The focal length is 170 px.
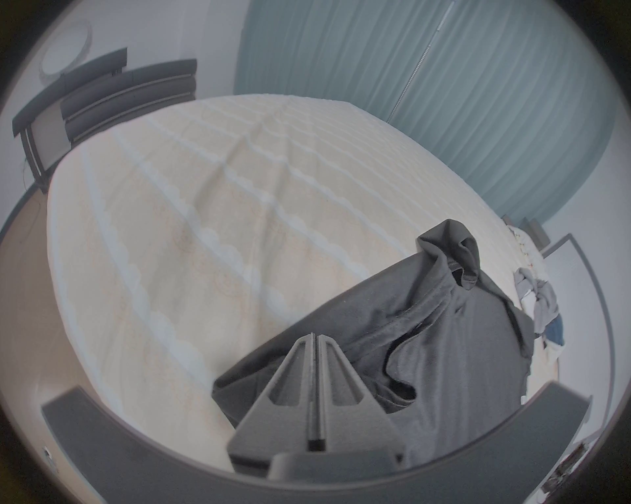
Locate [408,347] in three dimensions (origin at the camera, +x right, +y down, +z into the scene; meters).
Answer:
(0.084, 0.085, 0.127)

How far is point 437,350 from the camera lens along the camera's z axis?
13.6 cm

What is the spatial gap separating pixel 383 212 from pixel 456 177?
951 millimetres

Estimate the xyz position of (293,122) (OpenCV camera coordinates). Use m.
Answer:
(-0.048, -0.298, 0.334)

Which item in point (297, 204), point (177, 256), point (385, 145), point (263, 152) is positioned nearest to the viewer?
point (177, 256)

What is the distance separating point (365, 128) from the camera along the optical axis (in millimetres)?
528

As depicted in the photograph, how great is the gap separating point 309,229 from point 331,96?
1542 mm

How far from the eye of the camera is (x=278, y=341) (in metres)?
0.106

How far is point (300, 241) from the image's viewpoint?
16.2 centimetres

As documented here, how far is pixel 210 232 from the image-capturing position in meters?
0.136

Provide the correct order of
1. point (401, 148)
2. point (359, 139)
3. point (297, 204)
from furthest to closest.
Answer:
point (401, 148) → point (359, 139) → point (297, 204)

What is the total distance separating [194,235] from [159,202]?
0.207ft

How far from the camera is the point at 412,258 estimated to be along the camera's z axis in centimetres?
19.0

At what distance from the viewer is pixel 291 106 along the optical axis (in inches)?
17.14

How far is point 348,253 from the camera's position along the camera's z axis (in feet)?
0.565

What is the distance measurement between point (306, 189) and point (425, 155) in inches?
33.40

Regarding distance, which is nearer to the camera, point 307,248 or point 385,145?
point 307,248

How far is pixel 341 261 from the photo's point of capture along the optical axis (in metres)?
0.165

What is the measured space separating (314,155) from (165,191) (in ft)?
0.734

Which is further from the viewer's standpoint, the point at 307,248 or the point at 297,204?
the point at 297,204

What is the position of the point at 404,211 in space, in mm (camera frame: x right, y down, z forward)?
(149, -68, 261)

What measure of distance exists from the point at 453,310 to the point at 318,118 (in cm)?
54.8
